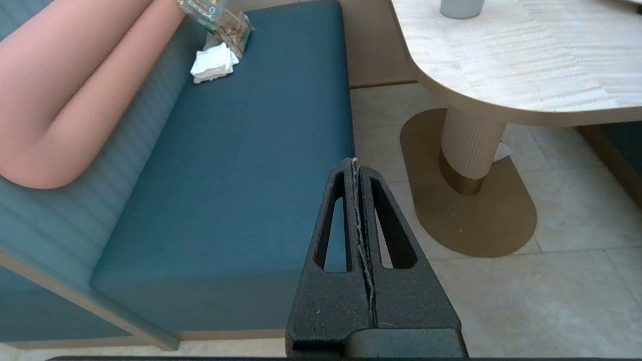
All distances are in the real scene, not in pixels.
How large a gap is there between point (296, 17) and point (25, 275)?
112.1 centimetres

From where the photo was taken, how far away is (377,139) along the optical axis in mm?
1350

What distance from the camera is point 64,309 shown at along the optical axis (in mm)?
716

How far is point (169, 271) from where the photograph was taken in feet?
2.016

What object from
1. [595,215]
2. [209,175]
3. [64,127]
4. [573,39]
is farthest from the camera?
[595,215]

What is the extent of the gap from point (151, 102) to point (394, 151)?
838 millimetres

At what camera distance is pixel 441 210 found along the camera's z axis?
105.8cm

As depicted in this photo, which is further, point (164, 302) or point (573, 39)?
point (164, 302)

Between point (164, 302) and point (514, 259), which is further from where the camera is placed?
point (514, 259)

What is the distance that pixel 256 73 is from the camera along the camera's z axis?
1036 mm

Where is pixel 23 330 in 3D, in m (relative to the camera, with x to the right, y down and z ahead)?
(-0.760, 0.384, 0.850)

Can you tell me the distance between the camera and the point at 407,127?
4.367 feet

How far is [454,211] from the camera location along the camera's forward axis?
1.048 metres

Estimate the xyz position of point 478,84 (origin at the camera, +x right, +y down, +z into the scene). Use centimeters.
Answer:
(18.6, -11.4, 39.5)

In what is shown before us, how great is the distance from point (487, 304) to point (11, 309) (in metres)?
1.116

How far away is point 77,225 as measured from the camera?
2.074ft

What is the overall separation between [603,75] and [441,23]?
0.223 m
